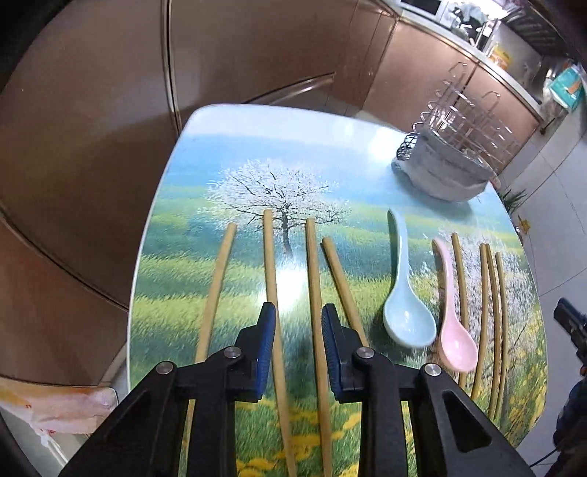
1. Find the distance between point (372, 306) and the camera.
17.6 cm
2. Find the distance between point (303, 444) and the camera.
11.6 cm
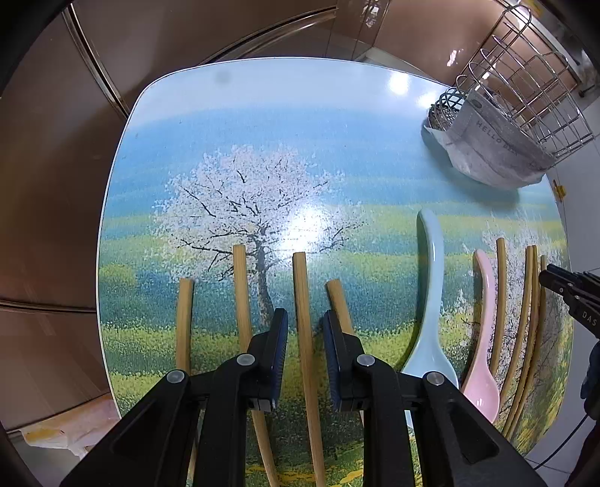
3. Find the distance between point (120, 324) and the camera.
11.4 cm
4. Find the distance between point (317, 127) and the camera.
16.0 cm
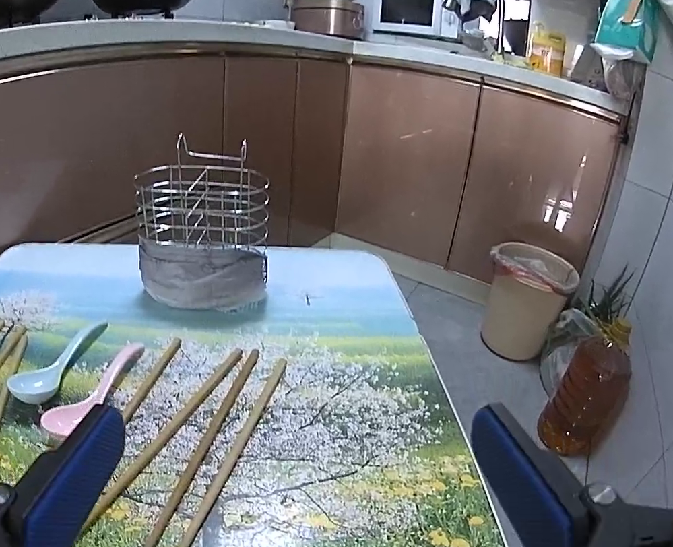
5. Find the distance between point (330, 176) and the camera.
141.9 cm
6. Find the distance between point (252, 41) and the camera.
84.4 cm
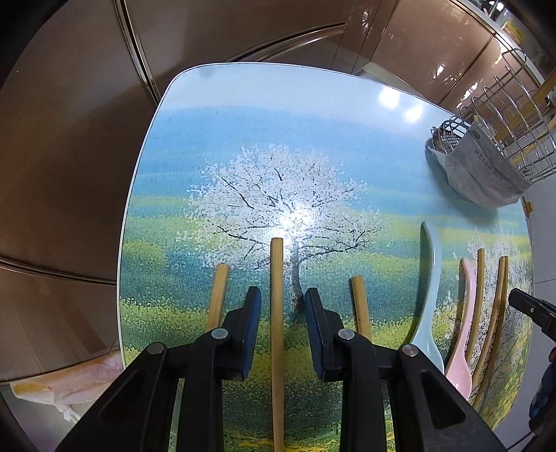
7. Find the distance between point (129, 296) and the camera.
11.7 cm
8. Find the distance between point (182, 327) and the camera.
11.8 cm
